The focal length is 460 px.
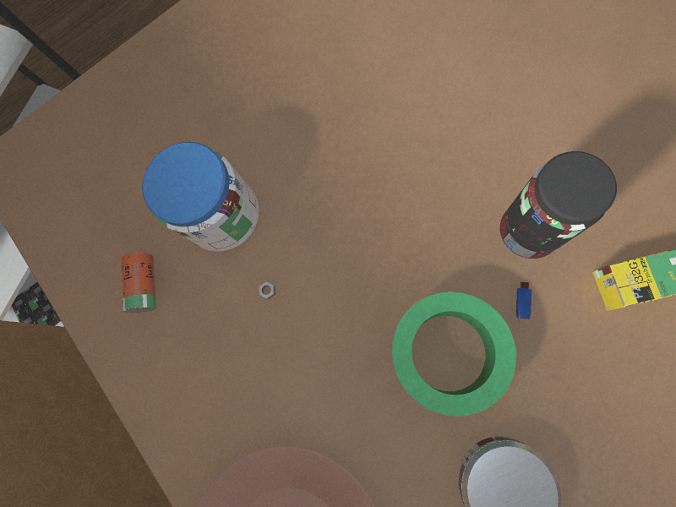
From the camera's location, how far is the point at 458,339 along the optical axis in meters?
0.47

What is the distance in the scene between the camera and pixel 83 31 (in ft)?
5.61

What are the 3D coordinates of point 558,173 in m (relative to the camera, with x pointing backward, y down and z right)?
(-0.362, -0.063, 0.175)

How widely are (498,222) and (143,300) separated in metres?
0.39

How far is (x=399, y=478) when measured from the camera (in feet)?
1.47

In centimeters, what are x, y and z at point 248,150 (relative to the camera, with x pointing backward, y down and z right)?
(-54.8, -12.3, -10.8)

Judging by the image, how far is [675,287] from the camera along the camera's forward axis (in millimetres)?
423

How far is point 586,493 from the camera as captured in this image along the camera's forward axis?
42.6 centimetres

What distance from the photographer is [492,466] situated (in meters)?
0.41

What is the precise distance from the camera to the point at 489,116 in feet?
1.71

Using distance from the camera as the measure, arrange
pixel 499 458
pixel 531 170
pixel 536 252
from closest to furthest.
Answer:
pixel 499 458
pixel 536 252
pixel 531 170

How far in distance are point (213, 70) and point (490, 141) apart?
353 mm

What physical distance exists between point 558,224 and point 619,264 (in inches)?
4.46

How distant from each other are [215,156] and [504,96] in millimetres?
333

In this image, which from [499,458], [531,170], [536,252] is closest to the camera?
[499,458]

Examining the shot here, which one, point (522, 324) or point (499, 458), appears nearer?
point (499, 458)

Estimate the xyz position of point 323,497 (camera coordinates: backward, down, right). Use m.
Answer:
(-0.447, 0.239, -0.014)

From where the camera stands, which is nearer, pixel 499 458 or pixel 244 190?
pixel 499 458

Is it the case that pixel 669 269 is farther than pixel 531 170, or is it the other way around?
pixel 531 170

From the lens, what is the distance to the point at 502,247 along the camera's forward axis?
0.49m

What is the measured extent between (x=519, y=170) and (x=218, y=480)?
44.9 centimetres

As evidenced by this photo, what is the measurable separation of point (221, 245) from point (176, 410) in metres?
0.18

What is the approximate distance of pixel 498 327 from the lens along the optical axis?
423 mm
